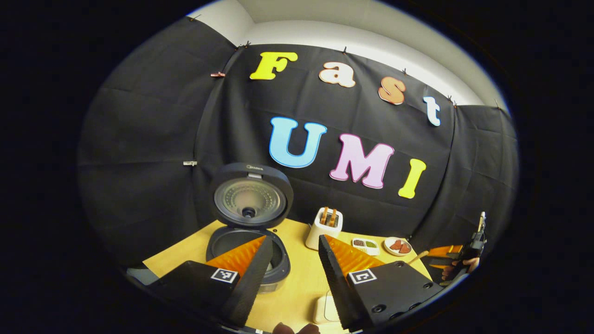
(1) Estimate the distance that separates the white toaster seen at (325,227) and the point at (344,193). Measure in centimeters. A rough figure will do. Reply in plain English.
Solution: They're about 35 centimeters apart.
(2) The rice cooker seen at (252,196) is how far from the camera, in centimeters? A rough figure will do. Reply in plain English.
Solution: I'd estimate 39 centimeters.
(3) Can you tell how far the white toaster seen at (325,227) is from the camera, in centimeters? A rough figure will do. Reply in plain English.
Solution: Depth: 57 centimeters.
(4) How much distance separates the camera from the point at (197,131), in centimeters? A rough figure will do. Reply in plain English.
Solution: I'd say 81 centimeters.
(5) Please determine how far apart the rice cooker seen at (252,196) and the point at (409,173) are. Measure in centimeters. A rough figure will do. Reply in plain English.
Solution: I get 94 centimeters.
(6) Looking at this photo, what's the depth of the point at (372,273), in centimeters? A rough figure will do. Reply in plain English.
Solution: 6 centimeters from the camera.
